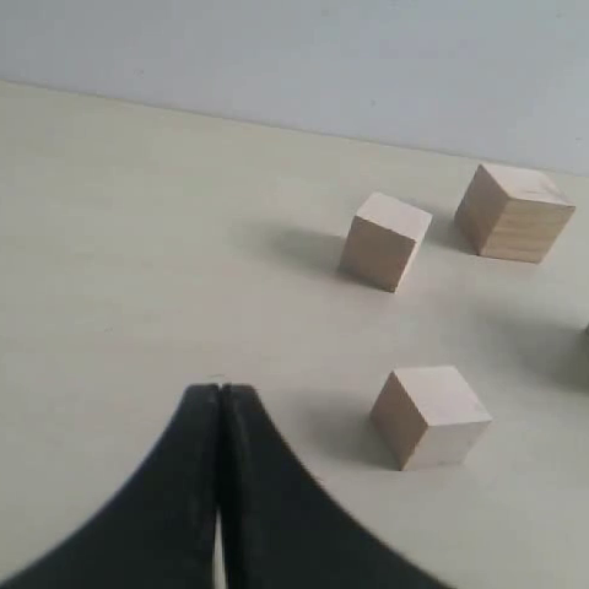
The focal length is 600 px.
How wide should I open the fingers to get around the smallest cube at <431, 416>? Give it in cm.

5 centimeters

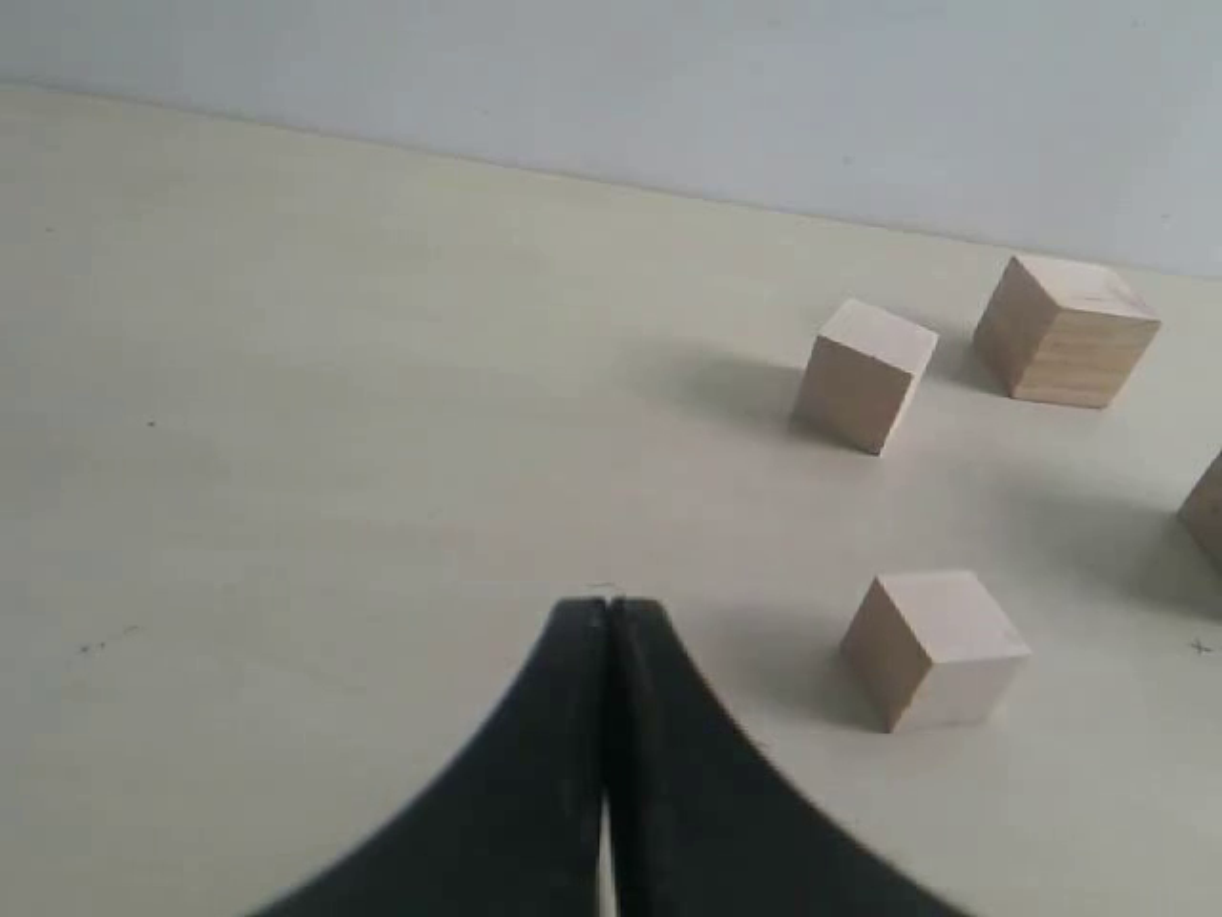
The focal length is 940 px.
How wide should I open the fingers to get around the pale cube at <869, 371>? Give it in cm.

5 centimeters

